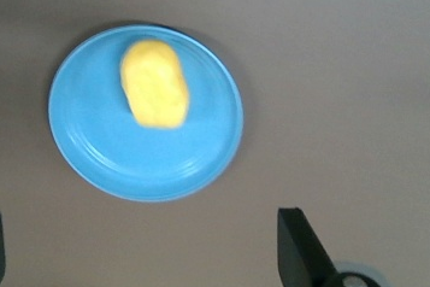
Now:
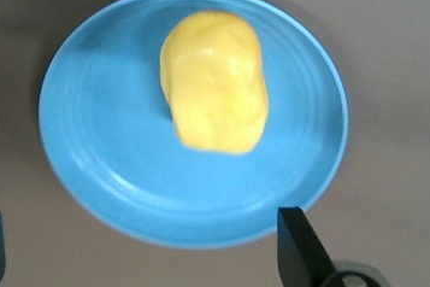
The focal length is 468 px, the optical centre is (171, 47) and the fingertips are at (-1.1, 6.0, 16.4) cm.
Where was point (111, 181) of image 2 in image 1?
[97, 158]
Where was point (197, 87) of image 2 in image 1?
[141, 85]
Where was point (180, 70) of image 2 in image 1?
[131, 76]
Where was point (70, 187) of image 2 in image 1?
[71, 162]
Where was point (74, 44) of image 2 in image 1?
[69, 66]
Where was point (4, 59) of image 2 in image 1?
[24, 78]
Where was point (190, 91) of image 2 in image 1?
[138, 87]
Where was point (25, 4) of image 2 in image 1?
[36, 40]
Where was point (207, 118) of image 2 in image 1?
[149, 103]
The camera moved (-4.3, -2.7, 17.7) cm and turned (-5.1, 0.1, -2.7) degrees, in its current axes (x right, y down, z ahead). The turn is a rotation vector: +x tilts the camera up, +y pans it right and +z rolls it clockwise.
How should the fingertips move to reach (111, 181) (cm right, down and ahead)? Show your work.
In image 1: (97, 158)
Lens distortion: small
Without the rotation = (97, 158) rotated by (5.1, -0.1, 2.7) degrees = (93, 111)
Parallax in y = 111 - 181 = -70 px
Pixels from centre = 111 - 47 = 64 px
Depth = (focal length · move down - pixels from centre · move ahead) / parallax = (468 · (-2.7) - 64 · 17.7) / (-70) = (-1263.6 - 1132.8) / (-70) = -2396.4 / (-70) = 34.2 cm
Right of the camera = (x - centre x) · depth / focal length = (111 - 171) · 34.2 / 468 = -4.4 cm
Down from the camera = (y - centre y) · depth / focal length = (181 - 47) · 34.2 / 468 = 9.8 cm
From the fingertips = (right, down, depth) - fingertips = (-4.4, 9.8, 34.2) - (-1.1, 6.0, 16.4) = (-3.3, 3.8, 17.8) cm
Is that point where the fingertips would close? no
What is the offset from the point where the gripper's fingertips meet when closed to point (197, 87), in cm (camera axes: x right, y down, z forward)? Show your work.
In image 1: (141, 85)
Lens distortion: small
Without the rotation = (141, 85) rotated by (5.1, -0.1, 2.7) degrees = (140, 42)
Parallax in x = 140 - 197 = -57 px
Pixels from centre = 140 - 171 = -31 px
Depth = (focal length · move right - pixels from centre · move ahead) / parallax = (468 · (-4.3) - (-31) · 17.7) / (-57) = (-2012.4 - (-548.7)) / (-57) = -1463.7 / (-57) = 25.7 cm
Right of the camera = (x - centre x) · depth / focal length = (197 - 171) · 25.7 / 468 = 1.4 cm
Down from the camera = (y - centre y) · depth / focal length = (87 - 47) · 25.7 / 468 = 2.2 cm
From the fingertips = (right, down, depth) - fingertips = (1.4, 2.2, 25.7) - (-1.1, 6.0, 16.4) = (2.5, -3.8, 9.3) cm
Is that point where the fingertips would close? no
